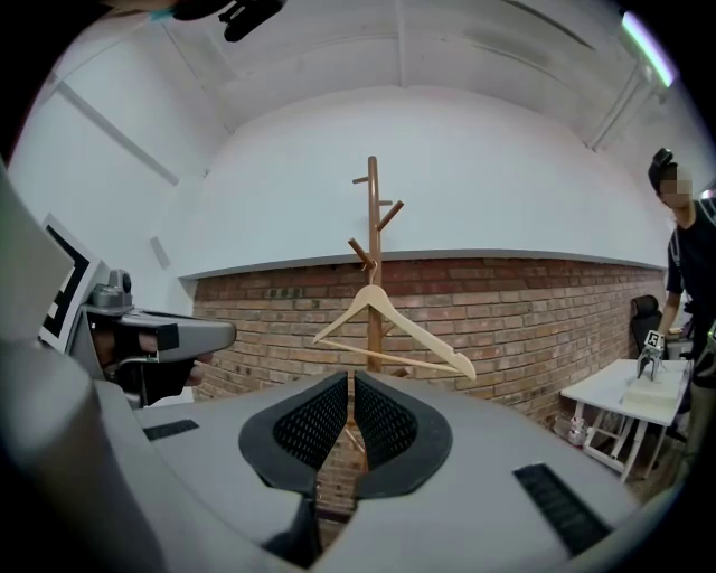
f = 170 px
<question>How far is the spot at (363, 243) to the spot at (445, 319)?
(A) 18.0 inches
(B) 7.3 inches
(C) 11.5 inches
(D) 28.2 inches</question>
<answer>(A) 18.0 inches</answer>
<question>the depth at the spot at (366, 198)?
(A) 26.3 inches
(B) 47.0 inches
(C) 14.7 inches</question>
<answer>(A) 26.3 inches</answer>
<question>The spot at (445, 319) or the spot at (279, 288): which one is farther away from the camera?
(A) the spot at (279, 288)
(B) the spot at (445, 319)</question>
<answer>(A) the spot at (279, 288)</answer>
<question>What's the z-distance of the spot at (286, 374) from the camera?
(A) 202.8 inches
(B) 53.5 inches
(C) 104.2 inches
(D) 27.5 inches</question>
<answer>(D) 27.5 inches</answer>
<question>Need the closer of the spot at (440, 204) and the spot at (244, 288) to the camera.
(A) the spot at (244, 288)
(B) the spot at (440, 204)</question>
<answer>(B) the spot at (440, 204)</answer>
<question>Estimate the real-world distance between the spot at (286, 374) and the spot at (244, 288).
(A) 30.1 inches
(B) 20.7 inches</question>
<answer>(B) 20.7 inches</answer>
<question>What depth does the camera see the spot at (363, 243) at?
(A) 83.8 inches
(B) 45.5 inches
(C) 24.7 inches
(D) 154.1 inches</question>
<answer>(C) 24.7 inches</answer>
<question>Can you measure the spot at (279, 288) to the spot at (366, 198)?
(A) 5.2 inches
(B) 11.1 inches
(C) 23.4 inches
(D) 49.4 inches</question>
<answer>(C) 23.4 inches</answer>
